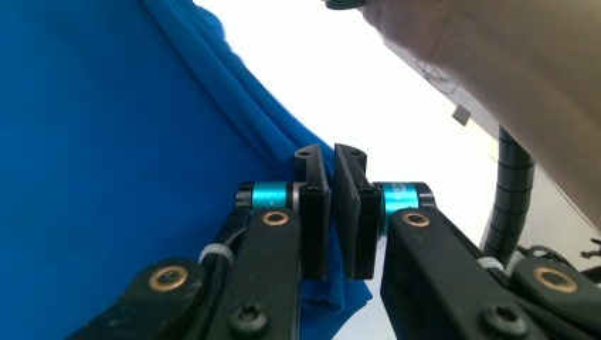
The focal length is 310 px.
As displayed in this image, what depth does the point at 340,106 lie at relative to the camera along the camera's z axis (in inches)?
10.28

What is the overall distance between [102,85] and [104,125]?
0.025 m

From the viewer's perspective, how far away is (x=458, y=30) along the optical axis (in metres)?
0.119

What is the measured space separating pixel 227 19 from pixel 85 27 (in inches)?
4.85

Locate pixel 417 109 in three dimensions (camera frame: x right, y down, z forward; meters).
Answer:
(0.122, -0.063, 0.320)

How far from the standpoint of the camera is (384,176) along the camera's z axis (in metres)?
0.230

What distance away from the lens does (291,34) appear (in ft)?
0.987

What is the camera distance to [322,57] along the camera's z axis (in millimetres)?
300

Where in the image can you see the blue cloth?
(107, 176)

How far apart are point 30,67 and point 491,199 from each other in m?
0.340

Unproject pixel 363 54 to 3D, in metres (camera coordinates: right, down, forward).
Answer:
(0.071, -0.130, 0.346)

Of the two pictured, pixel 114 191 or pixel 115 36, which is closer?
pixel 114 191

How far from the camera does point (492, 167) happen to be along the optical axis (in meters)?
0.313

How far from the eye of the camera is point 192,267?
6.1 centimetres

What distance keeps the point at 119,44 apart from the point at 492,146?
36.4 centimetres

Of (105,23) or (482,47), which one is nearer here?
(482,47)

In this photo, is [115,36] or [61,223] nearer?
[61,223]

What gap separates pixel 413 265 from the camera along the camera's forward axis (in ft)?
0.206
